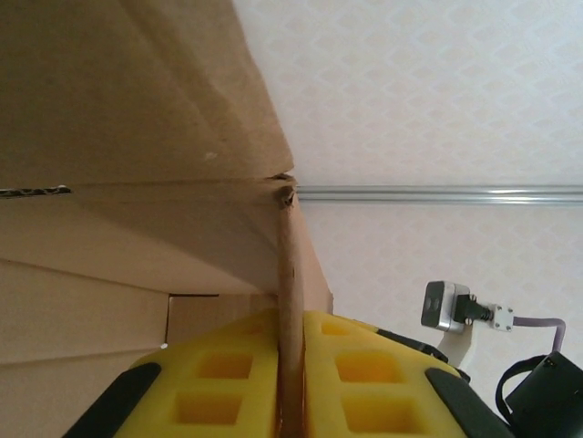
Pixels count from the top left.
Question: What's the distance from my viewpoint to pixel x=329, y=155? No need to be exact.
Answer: 78 centimeters

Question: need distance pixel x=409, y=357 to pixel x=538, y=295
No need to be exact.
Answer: 84 centimeters

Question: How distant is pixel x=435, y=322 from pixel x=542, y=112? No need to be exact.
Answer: 48 centimeters

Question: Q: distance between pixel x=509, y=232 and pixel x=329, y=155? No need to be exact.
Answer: 44 centimeters

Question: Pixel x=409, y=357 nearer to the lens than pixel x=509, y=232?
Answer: yes

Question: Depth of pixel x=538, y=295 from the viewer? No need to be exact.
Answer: 73 centimeters

